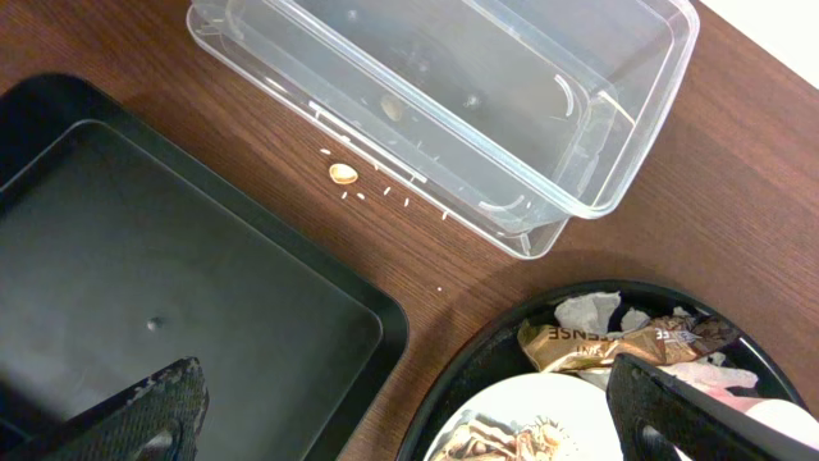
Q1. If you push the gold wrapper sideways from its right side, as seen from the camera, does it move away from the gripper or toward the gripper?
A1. toward the gripper

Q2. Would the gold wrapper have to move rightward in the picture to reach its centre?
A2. no

